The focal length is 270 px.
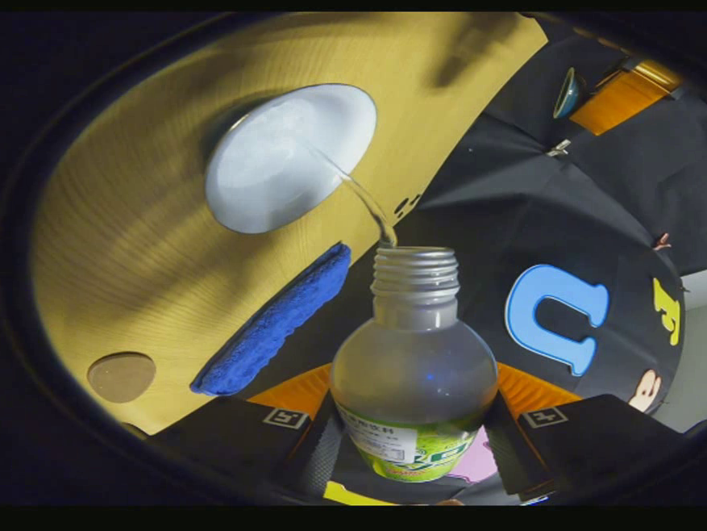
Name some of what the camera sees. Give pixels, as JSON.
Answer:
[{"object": "tilted water bottle", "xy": [413, 371]}, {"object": "table", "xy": [139, 235]}, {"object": "open teacup", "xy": [289, 158]}]

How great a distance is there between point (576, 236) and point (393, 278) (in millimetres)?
689

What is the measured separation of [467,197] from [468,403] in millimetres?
564

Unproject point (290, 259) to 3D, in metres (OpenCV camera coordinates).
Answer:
(-0.089, -0.009, 0.355)

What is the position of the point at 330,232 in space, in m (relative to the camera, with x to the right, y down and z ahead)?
(-0.038, -0.060, 0.406)

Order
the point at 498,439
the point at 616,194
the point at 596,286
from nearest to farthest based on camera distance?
1. the point at 498,439
2. the point at 616,194
3. the point at 596,286

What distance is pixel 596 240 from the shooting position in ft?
1.50

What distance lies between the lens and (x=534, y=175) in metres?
0.46

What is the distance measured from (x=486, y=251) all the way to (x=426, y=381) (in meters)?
0.50

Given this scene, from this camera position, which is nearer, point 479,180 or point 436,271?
point 436,271

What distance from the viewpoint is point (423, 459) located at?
0.235 feet

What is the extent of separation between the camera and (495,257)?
1.577 feet

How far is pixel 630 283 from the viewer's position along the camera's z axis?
411 millimetres

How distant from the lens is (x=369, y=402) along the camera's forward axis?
0.07 m

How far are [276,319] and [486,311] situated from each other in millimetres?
402

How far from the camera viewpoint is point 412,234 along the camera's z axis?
22.52 inches

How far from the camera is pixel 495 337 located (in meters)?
0.45

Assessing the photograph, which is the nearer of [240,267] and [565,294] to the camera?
[240,267]
